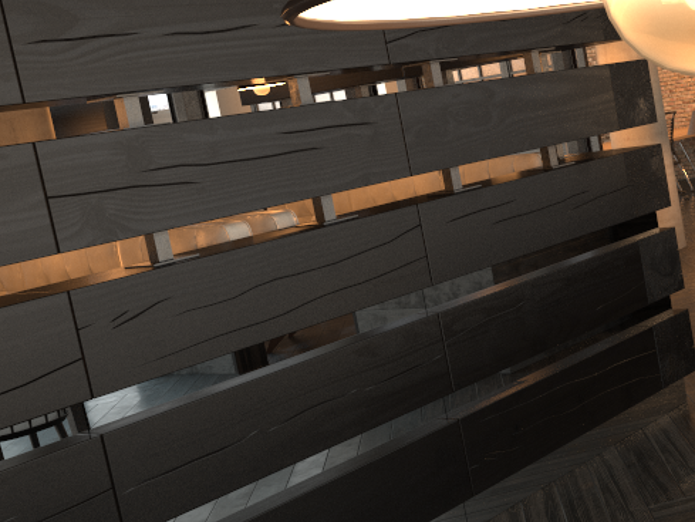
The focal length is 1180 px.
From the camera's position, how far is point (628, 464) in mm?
4662

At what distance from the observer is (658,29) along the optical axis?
49 cm

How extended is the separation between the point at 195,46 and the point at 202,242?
74cm

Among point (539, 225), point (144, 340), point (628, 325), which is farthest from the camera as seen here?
point (628, 325)

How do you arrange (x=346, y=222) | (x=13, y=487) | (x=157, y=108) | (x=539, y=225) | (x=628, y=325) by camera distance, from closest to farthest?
1. (x=13, y=487)
2. (x=346, y=222)
3. (x=539, y=225)
4. (x=628, y=325)
5. (x=157, y=108)

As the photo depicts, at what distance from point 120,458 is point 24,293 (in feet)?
1.65

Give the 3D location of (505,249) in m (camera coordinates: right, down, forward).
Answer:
(0.57, -0.04, 4.50)

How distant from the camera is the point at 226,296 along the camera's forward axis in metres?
3.75

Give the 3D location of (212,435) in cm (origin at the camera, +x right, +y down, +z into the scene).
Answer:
(-35, 49, 370)

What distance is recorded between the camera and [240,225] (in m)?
4.17

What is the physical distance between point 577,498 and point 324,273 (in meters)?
1.32

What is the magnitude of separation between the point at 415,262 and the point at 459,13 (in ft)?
11.7

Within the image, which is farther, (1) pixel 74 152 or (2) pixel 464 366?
(2) pixel 464 366

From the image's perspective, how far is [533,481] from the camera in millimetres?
4629

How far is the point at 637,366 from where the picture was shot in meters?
5.00

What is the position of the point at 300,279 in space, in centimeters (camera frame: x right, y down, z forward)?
(-13, 6, 391)

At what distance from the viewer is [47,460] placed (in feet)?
11.2

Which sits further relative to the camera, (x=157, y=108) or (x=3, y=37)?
(x=157, y=108)

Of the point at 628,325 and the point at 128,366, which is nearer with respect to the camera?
the point at 128,366

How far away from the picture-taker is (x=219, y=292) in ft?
12.2

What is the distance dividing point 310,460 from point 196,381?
474mm

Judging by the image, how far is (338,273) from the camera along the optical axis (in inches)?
158

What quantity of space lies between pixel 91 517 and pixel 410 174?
1455 mm
